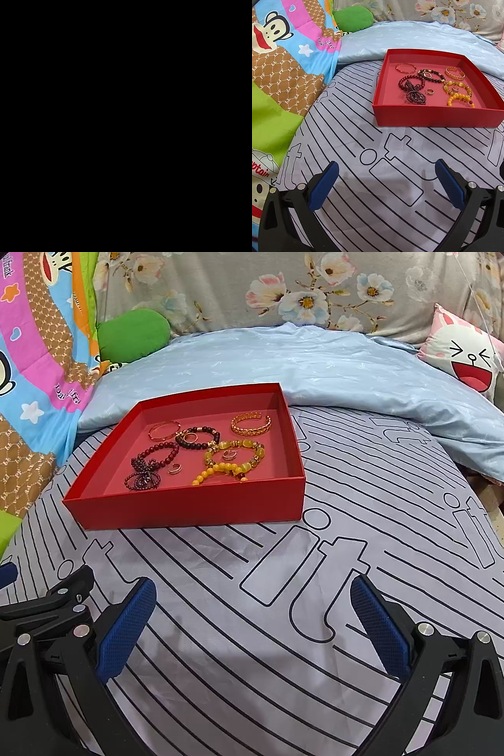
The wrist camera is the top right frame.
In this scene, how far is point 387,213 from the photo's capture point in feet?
0.391

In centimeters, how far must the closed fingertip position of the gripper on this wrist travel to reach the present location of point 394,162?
3.5

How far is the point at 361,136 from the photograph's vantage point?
0.192m

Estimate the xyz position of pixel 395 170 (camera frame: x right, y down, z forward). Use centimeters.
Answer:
(2.3, 6.0, 15.2)

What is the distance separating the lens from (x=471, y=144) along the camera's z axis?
14.6cm

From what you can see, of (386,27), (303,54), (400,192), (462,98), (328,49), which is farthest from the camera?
(386,27)

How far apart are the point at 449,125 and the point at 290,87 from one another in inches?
15.67

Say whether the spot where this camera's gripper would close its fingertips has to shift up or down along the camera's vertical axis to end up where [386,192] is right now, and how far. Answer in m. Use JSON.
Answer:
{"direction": "down", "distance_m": 0.051}

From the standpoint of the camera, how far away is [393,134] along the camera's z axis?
0.607ft

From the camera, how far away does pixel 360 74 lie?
0.313 m

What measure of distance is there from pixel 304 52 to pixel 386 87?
320mm

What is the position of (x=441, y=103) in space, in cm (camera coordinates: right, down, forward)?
(12.4, -4.5, 20.6)

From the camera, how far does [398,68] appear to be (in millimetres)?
301

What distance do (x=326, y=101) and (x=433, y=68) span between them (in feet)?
0.966

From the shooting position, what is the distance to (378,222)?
11.4cm

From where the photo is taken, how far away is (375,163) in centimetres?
16.2

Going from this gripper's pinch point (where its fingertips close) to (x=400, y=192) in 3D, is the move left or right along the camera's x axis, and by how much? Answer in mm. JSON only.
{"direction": "right", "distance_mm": 19}

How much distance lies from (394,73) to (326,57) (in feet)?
0.886

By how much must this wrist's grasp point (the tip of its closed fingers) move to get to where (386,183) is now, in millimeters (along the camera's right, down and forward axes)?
(2, 40, 13)

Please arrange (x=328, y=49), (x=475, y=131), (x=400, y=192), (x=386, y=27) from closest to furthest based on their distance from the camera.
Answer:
(x=400, y=192) < (x=475, y=131) < (x=328, y=49) < (x=386, y=27)

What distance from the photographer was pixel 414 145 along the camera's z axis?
0.167 meters

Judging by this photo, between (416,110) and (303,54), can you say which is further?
(303,54)

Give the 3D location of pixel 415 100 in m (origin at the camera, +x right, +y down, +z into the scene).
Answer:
(0.070, -0.049, 0.211)

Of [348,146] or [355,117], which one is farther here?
[355,117]

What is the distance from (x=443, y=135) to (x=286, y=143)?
33.4 cm

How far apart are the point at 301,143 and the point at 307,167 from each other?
0.193 feet

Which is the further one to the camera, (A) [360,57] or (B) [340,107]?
(A) [360,57]
